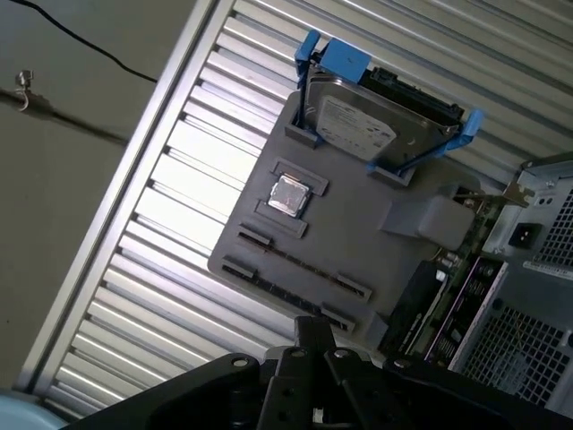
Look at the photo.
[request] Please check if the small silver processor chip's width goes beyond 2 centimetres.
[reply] yep
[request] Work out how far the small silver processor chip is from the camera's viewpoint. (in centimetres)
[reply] 34.9 centimetres or so.
